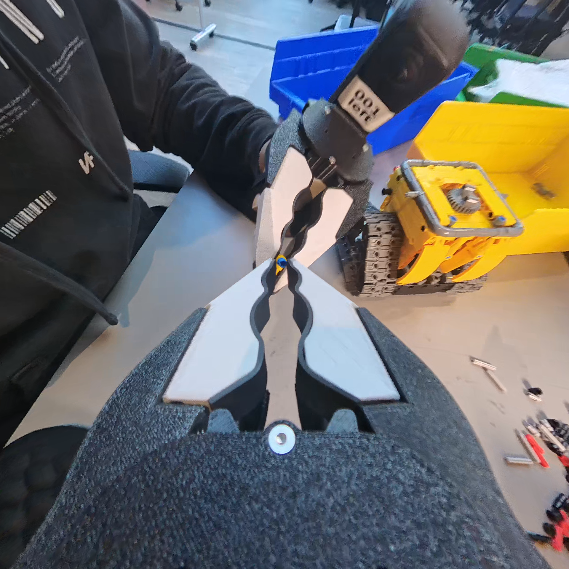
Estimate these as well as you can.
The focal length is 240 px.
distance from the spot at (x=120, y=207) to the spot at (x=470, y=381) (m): 0.403
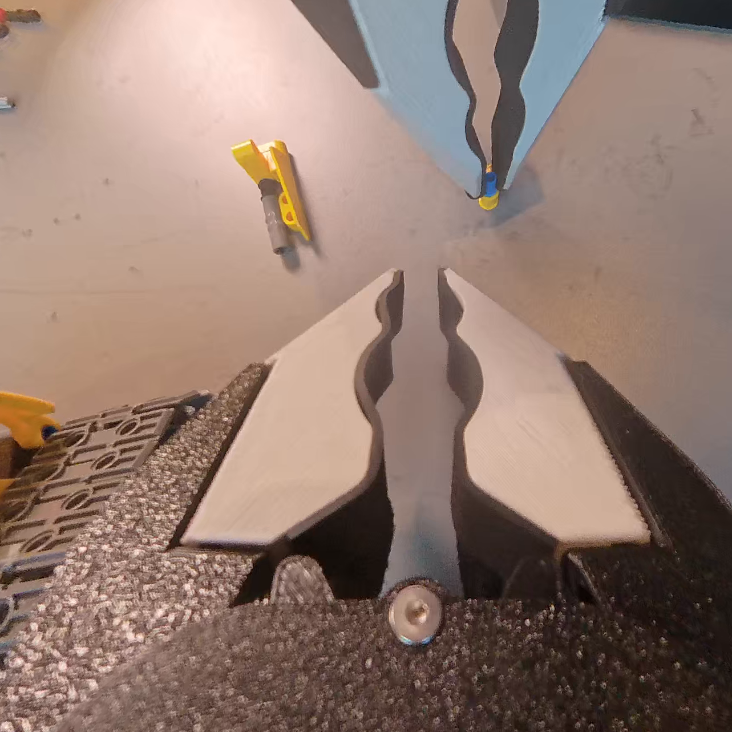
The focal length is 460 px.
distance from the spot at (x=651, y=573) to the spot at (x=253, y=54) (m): 0.244
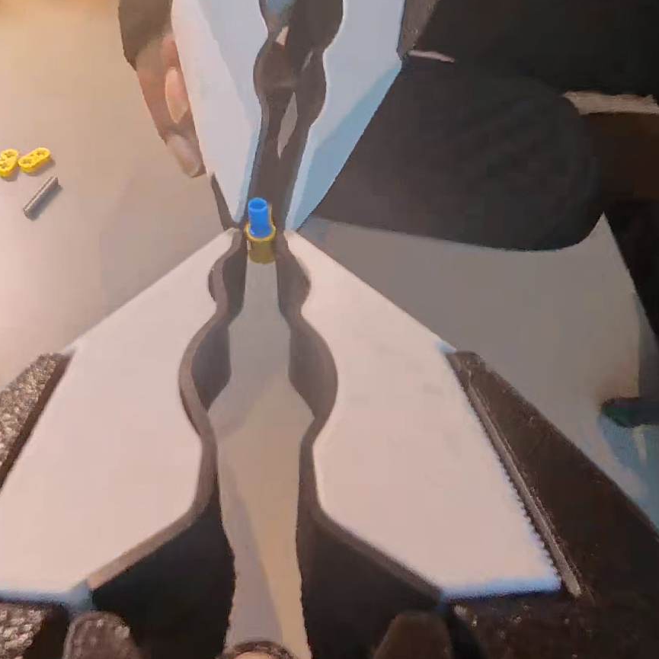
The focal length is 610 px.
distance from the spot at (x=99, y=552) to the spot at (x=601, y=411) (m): 0.212
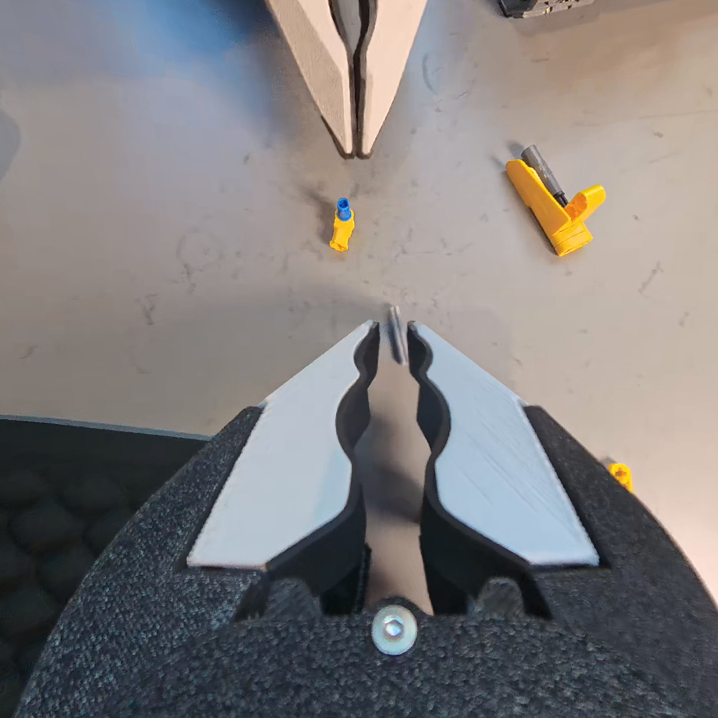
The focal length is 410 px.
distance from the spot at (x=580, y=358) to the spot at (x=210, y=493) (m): 0.144
